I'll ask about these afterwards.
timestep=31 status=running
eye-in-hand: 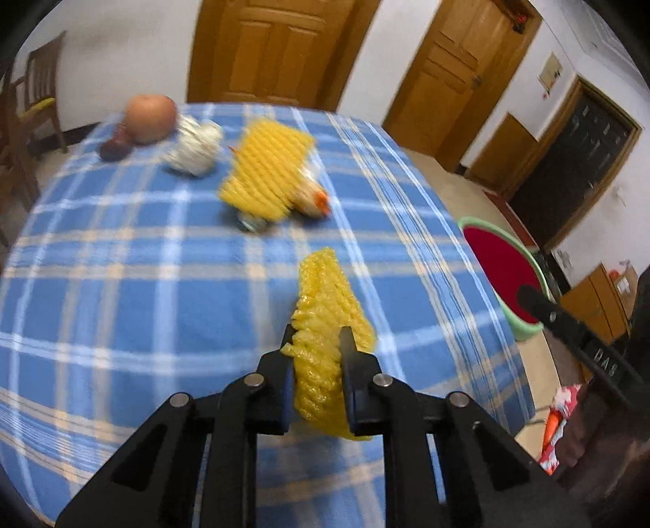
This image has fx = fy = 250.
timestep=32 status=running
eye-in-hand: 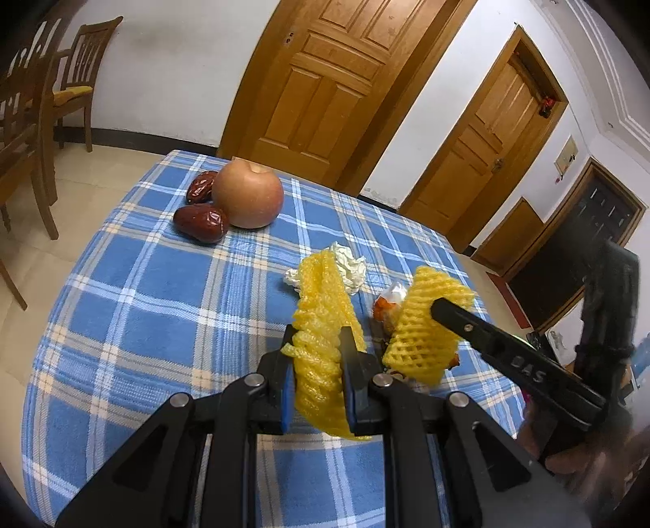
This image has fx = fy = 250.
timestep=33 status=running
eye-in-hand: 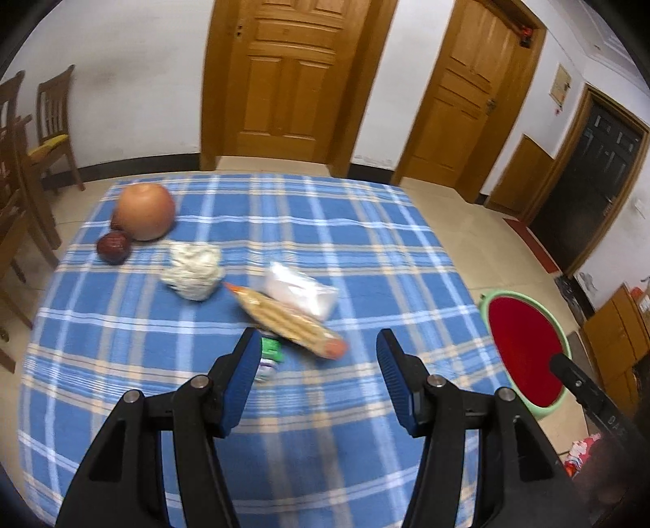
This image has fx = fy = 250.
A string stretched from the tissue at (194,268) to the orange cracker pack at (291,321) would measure 0.086 meters.
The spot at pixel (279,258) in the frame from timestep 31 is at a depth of 0.188 meters.
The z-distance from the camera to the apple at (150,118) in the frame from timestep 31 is 0.199 meters.
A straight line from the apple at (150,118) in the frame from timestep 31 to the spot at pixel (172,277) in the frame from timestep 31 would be 0.209 meters long.
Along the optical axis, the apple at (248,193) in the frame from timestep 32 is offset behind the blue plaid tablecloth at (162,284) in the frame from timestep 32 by 0.049 meters.
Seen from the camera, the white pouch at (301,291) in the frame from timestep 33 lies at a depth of 0.210 meters.
